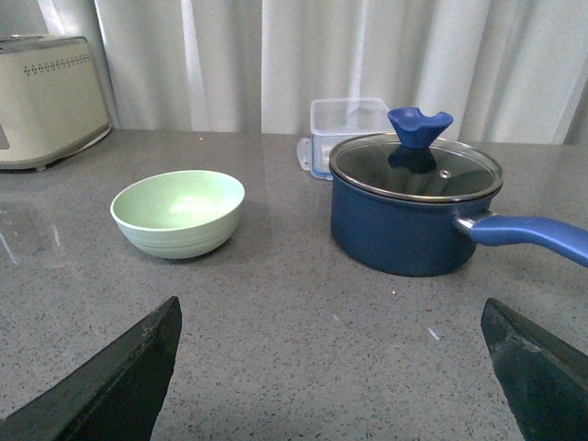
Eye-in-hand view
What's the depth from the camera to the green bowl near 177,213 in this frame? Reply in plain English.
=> Somewhere near 43.0 cm.
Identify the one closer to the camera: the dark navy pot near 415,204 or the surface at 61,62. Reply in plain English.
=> The dark navy pot near 415,204 is nearer the lens.
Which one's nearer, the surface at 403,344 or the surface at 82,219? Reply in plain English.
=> Looks like the surface at 403,344.
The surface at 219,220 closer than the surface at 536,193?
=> yes
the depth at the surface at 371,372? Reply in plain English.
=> About 26.3 cm.
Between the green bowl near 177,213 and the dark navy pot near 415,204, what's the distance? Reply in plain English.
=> The distance is about 26.9 cm.
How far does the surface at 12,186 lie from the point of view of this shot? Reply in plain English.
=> Its depth is about 53.4 cm.
